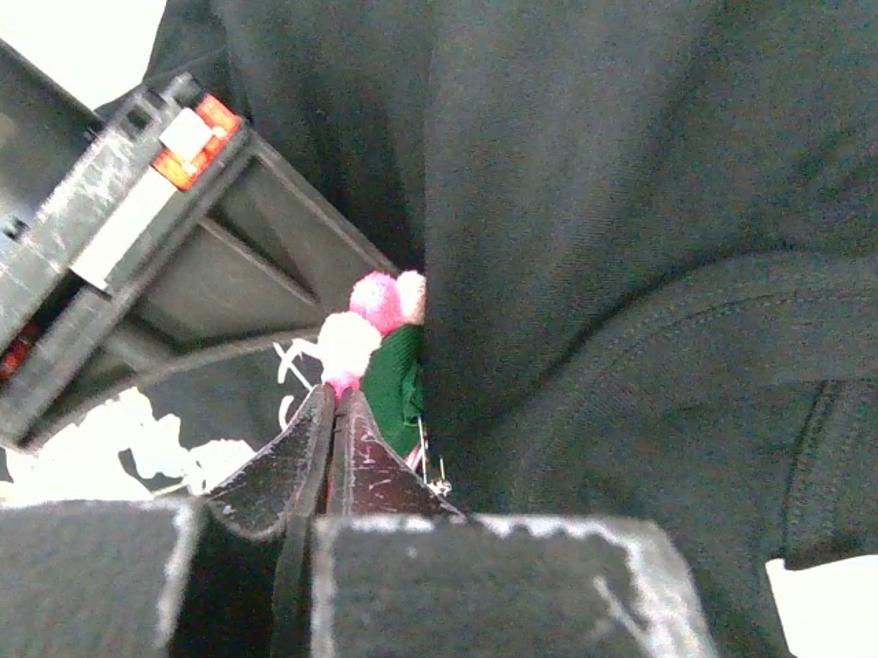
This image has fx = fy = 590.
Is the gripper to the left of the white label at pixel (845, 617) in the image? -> yes
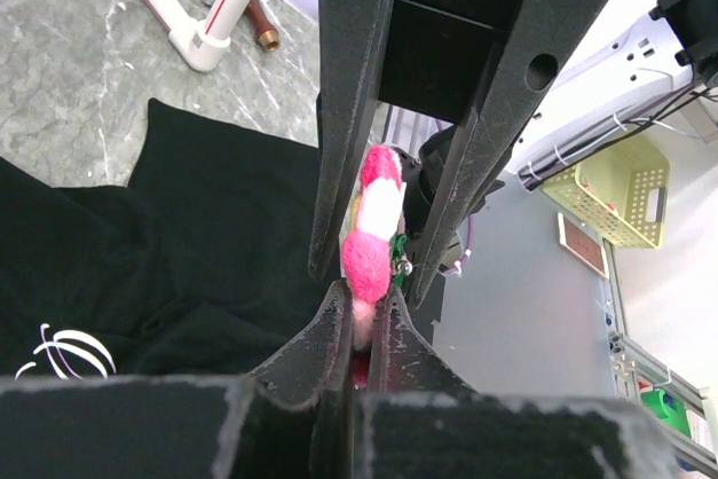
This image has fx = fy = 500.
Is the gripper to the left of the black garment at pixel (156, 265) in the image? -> no
